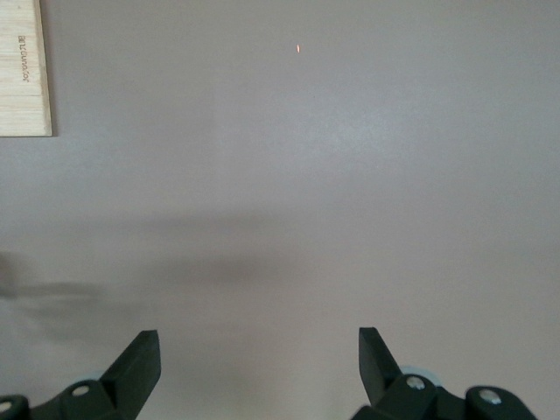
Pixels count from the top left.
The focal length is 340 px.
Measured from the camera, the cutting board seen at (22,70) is 54.7 cm away.
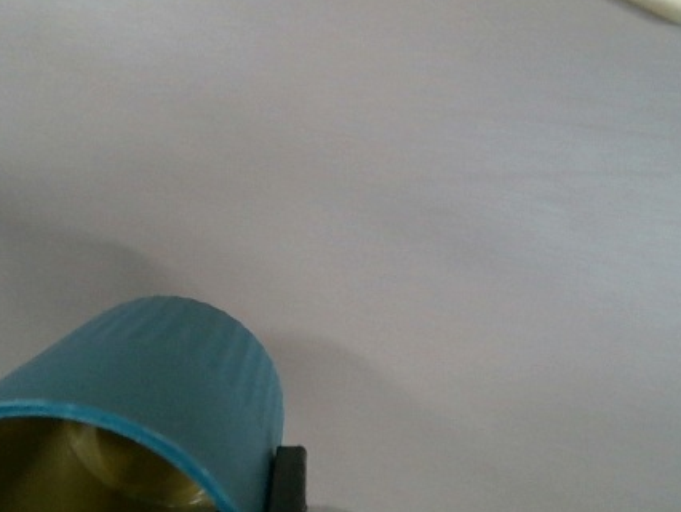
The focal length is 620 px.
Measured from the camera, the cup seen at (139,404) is 12.1 cm away.
